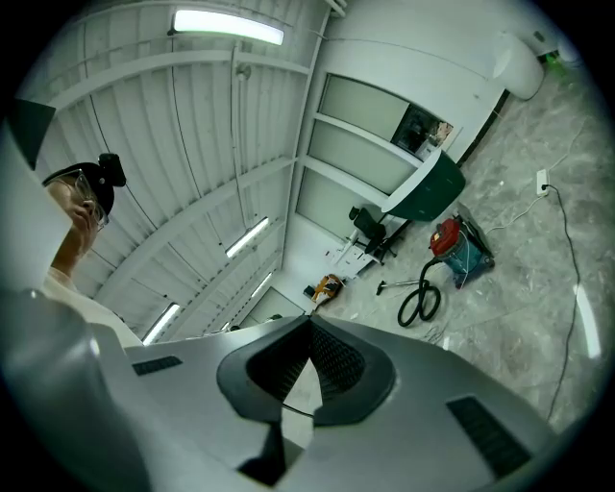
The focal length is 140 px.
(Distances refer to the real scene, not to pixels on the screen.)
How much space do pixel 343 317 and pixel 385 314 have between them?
152.4 cm

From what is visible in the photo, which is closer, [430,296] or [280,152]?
[430,296]

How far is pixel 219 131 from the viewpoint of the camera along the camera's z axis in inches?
53.07

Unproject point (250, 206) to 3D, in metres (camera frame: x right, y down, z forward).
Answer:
(-1.211, -0.845, 2.846)

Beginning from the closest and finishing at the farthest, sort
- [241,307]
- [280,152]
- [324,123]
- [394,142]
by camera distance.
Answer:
1. [394,142]
2. [324,123]
3. [280,152]
4. [241,307]

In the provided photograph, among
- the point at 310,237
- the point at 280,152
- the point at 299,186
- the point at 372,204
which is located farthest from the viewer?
the point at 310,237

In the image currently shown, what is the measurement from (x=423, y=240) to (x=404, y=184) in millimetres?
1036

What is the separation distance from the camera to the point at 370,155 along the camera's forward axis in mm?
2288

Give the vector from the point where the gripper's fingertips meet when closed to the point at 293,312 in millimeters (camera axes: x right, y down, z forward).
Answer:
(-663, 2890, 6023)

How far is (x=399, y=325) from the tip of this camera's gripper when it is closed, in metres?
1.697

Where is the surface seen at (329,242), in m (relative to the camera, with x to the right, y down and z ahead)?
(0.602, -0.120, 4.241)

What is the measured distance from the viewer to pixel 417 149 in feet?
6.016

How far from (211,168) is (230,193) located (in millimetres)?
450

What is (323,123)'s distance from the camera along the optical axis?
7.471 feet

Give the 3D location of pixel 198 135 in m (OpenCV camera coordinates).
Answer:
(-1.244, -1.253, 1.167)

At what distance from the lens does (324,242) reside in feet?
14.302

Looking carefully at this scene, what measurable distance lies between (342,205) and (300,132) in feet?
6.114

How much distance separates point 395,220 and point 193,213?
137.40 inches

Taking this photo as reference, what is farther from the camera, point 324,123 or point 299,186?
point 299,186

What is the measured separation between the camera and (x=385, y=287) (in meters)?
2.081

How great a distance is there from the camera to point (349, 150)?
95.28 inches

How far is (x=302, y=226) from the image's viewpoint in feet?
14.466

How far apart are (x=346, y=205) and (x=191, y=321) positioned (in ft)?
16.147

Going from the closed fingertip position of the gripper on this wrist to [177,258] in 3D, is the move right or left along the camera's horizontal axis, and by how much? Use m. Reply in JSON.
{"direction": "left", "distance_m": 2.049}

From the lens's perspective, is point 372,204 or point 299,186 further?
point 299,186

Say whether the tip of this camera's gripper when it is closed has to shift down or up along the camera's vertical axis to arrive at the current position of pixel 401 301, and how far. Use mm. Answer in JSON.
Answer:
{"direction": "down", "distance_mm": 598}

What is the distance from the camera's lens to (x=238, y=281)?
168.76 inches
